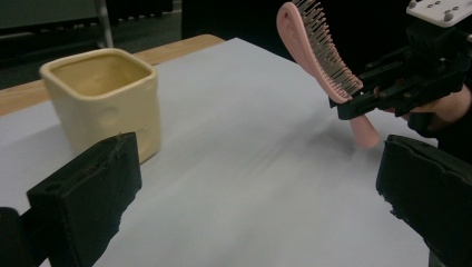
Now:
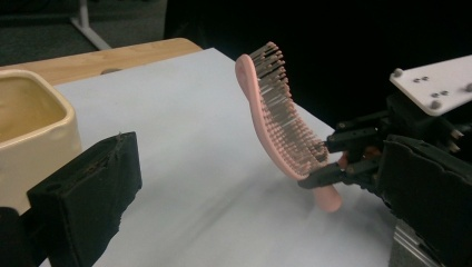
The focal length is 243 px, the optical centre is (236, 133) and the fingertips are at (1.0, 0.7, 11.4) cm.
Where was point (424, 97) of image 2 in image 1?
[438, 15]
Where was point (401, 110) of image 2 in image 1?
[420, 34]
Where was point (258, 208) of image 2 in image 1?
[304, 154]
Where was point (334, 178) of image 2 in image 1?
[370, 104]
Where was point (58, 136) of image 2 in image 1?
[149, 87]
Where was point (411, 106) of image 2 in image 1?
[428, 26]
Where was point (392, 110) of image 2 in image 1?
[412, 39]
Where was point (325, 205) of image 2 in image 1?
[364, 140]
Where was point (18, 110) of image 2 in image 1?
[108, 83]
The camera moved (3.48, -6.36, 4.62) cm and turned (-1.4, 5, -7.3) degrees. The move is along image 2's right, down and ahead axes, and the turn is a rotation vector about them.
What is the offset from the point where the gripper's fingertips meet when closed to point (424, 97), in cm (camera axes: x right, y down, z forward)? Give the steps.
Match in image 1: (438, 15)
Lens distortion: small
Corrected for the turn = (438, 15) rotated by (1.4, -5, 7.3) degrees = (419, 40)
Shift in y = 40 - 97 = -57 px
Pixels from centre = 40 - 133 = -93 px
Depth = (focal length × move down - pixels from centre × move ahead) / shift = (243 × (-6.36) - (-93) × 4.62) / (-57) = (-1545.48 - (-429.66)) / (-57) = -1115.82 / (-57) = 19.6 cm
Right of the camera ≈ 15.4 cm
Down from the camera ≈ -3.0 cm
Offset = (right, down, depth) - fingertips = (15.4, -3.0, 19.6) - (1.0, 0.7, 11.4) = (14.4, -3.7, 8.2) cm
Would the fingertips close on that exact spot? no
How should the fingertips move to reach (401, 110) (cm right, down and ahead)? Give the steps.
Match in image 1: (420, 34)
Lens distortion: small
Corrected for the turn = (420, 34) rotated by (1.4, -5, 7.3) degrees = (401, 55)
Shift in y = 55 - 110 = -55 px
Pixels from centre = 55 - 133 = -78 px
Depth = (focal length × move down - pixels from centre × move ahead) / shift = (243 × (-6.36) - (-78) × 4.62) / (-55) = (-1545.48 - (-360.36)) / (-55) = -1185.12 / (-55) = 21.5 cm
Right of the camera ≈ 14.8 cm
Down from the camera ≈ -2.1 cm
Offset = (right, down, depth) - fingertips = (14.8, -2.1, 21.5) - (1.0, 0.7, 11.4) = (13.8, -2.8, 10.1) cm
Would the fingertips close on that exact spot? no
